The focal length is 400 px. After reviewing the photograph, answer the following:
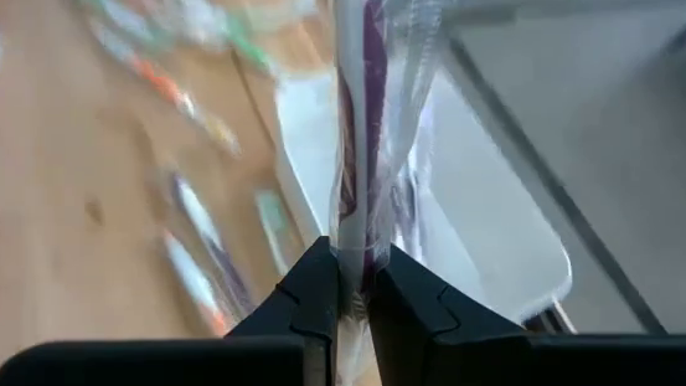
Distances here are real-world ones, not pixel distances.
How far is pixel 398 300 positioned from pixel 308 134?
10.44 inches

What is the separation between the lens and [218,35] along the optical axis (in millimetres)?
356

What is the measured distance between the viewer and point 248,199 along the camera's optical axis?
1.014 feet

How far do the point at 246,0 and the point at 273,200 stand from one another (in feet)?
0.779

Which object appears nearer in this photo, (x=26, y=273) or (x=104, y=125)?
(x=26, y=273)

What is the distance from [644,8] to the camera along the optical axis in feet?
8.176

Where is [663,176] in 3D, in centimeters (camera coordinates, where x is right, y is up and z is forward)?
(137.1, 6.9, 179.7)

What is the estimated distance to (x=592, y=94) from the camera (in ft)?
6.418

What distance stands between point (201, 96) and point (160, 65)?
1.90 inches

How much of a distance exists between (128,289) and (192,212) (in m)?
0.066

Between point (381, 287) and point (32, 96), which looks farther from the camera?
point (32, 96)

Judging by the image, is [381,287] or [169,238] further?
[169,238]

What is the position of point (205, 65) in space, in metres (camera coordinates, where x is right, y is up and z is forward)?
(-0.126, 0.116, 0.359)

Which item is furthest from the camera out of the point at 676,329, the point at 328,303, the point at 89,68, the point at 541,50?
the point at 541,50

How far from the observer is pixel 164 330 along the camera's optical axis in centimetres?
25.1

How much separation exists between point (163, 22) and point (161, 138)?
0.120 metres

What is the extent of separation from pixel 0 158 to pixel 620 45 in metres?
2.731

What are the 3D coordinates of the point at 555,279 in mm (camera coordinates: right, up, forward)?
(131, -54, 257)

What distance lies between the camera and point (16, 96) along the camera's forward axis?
297 millimetres

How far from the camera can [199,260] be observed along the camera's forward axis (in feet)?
0.897

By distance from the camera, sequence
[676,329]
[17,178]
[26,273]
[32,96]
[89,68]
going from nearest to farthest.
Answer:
[26,273] < [17,178] < [32,96] < [89,68] < [676,329]

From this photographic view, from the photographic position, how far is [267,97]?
36.0 centimetres

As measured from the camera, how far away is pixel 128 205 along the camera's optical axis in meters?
0.282
